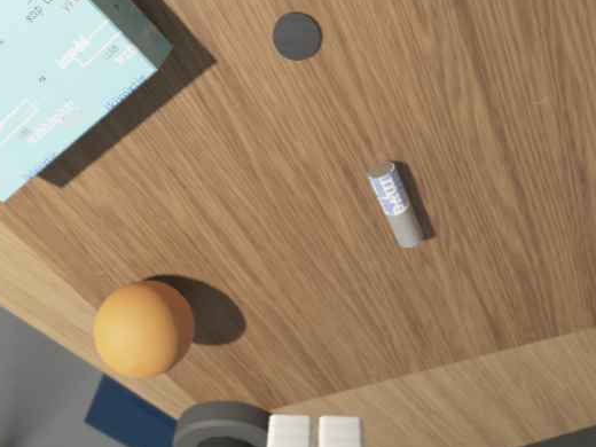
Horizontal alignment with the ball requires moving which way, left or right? Left
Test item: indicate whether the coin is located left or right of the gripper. Left
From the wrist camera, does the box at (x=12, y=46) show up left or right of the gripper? Left
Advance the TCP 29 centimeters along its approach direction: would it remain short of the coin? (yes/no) No
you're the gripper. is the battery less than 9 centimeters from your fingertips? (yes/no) No
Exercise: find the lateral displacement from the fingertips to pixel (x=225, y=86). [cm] Left: 4.7 centimeters
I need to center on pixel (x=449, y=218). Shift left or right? Right
